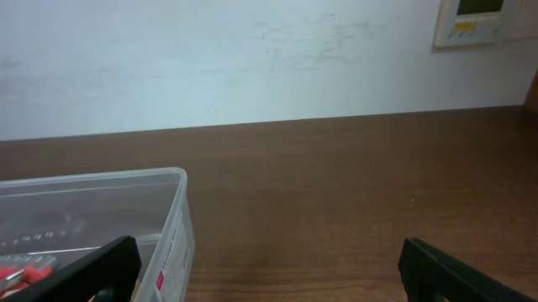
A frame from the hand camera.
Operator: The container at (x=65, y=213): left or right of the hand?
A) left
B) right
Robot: A) left
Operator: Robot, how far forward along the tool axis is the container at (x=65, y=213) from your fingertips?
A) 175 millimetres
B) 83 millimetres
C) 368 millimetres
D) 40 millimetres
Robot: A) 175 millimetres
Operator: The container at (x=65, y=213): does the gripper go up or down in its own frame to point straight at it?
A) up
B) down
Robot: B) down
